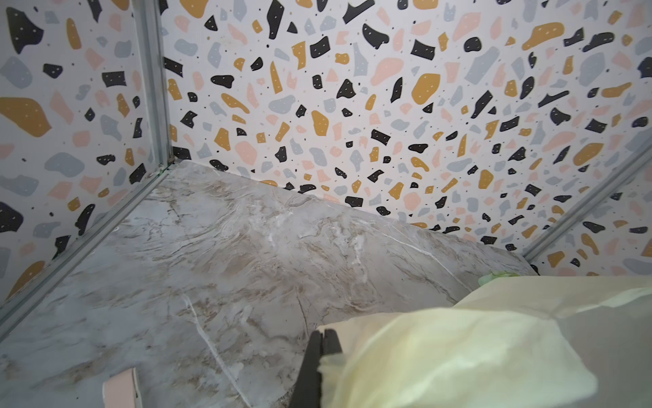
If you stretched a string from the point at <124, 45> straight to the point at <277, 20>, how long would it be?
10.9 in.
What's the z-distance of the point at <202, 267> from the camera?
15.3 in.
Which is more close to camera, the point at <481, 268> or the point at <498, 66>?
The point at <498, 66>.
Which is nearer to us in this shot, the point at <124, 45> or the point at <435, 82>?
The point at <124, 45>.
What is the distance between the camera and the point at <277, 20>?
17.5 in.
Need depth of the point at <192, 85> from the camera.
19.8 in.
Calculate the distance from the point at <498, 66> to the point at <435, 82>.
5.2 in.
